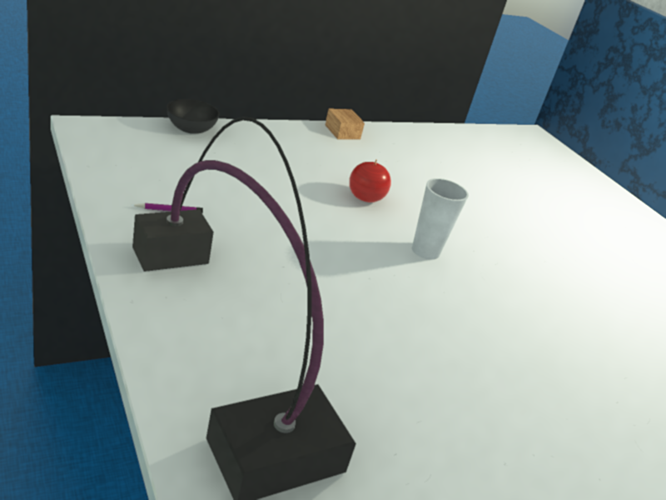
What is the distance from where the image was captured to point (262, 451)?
26.13 inches

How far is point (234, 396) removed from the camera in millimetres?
779

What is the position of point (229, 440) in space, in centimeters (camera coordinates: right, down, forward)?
(-9.8, 18.0, 66.6)

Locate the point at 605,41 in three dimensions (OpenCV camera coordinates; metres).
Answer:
(0.597, -0.457, 1.538)

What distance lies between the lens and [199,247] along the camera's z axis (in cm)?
94.3

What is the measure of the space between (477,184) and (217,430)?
0.85 m

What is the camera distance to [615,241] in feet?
4.27

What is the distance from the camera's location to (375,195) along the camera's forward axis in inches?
46.57

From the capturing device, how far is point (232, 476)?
0.66 metres

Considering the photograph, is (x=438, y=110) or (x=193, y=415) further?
(x=438, y=110)

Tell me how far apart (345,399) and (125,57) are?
3.350 feet

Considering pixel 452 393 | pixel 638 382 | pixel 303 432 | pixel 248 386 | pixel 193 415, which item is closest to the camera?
pixel 303 432

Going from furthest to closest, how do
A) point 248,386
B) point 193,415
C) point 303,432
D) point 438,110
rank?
point 438,110
point 248,386
point 193,415
point 303,432

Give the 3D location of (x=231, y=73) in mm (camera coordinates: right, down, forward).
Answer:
(-235, -410, 1633)

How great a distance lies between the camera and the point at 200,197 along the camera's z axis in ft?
3.64

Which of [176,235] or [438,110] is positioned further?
[438,110]

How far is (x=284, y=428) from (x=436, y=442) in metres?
0.20

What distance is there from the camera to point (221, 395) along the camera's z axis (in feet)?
2.55

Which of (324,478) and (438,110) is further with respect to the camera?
(438,110)

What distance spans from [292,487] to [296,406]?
82mm

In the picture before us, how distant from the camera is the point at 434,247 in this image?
1090 mm

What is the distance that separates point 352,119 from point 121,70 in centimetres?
52.7

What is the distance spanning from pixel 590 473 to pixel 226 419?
1.388ft
